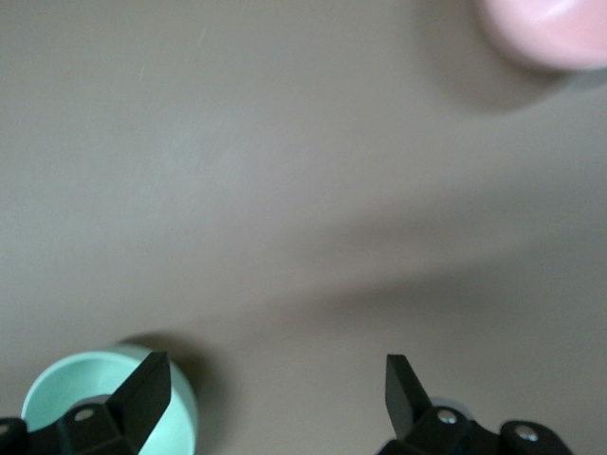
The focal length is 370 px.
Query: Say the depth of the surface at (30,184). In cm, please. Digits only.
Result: 31.6
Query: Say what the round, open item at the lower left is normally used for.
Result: Holding food or drink
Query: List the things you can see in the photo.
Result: I can see a mint-green bowl or cup, part of a rounded pink object, two black gripper fingers and a plain greyish surface.
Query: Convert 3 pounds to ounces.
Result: 3 pounds is 48 ounces.
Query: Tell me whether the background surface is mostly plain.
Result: Yes, it is mostly plain.
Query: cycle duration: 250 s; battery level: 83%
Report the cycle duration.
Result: The cycle duration is 250 seconds.
